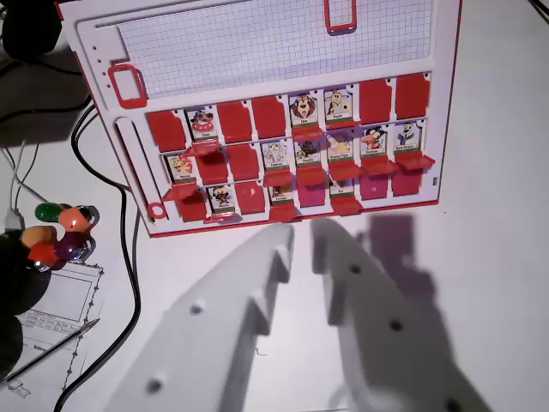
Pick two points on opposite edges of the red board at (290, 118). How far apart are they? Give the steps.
Real size ≈ 30.5 cm
Opposite edges: (101, 118), (447, 118)
Size in the image = 447 - 101 = 346 px
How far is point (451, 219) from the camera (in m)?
0.306
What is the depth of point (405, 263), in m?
0.296
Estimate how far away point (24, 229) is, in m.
0.346
